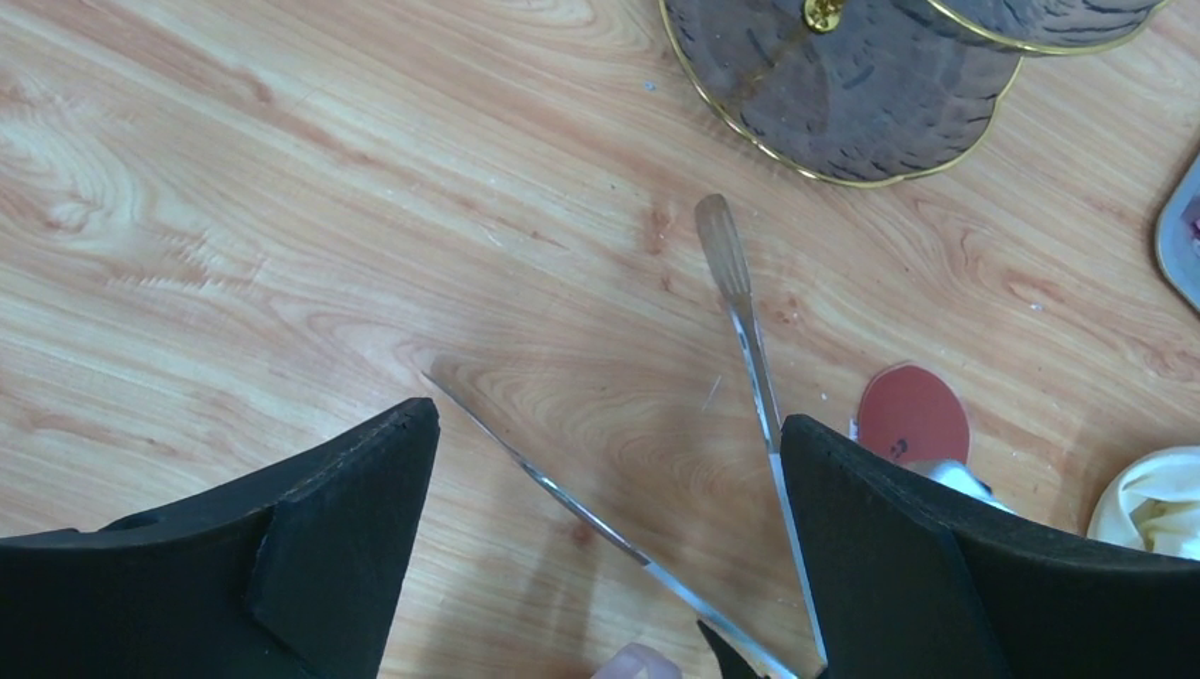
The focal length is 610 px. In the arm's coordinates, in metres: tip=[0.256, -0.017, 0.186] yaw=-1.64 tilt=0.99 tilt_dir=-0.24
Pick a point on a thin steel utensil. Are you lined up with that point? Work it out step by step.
Thin steel utensil: pixel (713, 218)
Where the gripper would land if lowered vertically: (530, 411)
Offset right in the image ≈ 0.102 m
Offset up in the image ≈ 0.111 m
Image right, in the arm's axes = (cos(yaw), sin(yaw)) = (cos(-1.64), sin(-1.64)) = (-0.069, -0.998)
Image up, in the arm's axes = (-sin(yaw), cos(yaw)) = (0.998, -0.069)
Move = offset right × image right + offset up × image up = 0.102 × (-0.069, -0.998) + 0.111 × (0.998, -0.069) = (0.104, -0.109) m
New position = tip + move = (0.256, -0.017) + (0.104, -0.109) = (0.360, -0.126) m
Length of the move = √(0.104² + (-0.109)²) = 0.151 m
Lined up (within 0.02 m)? 0.151 ≥ 0.02, so no
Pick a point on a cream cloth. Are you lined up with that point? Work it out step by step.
Cream cloth: pixel (1148, 508)
Where the gripper would land if lowered vertically: (530, 411)
Offset right in the image ≈ 0.368 m
Offset up in the image ≈ -0.053 m
Image right, in the arm's axes = (cos(yaw), sin(yaw)) = (cos(-1.64), sin(-1.64)) = (-0.069, -0.998)
Image up, in the arm's axes = (-sin(yaw), cos(yaw)) = (0.998, -0.069)
Move = offset right × image right + offset up × image up = 0.368 × (-0.069, -0.998) + (-0.053) × (0.998, -0.069) = (-0.078, -0.364) m
New position = tip + move = (0.256, -0.017) + (-0.078, -0.364) = (0.178, -0.381) m
Length of the move = √((-0.078)² + (-0.364)²) = 0.372 m
Lined up (within 0.02 m)? 0.372 ≥ 0.02, so no
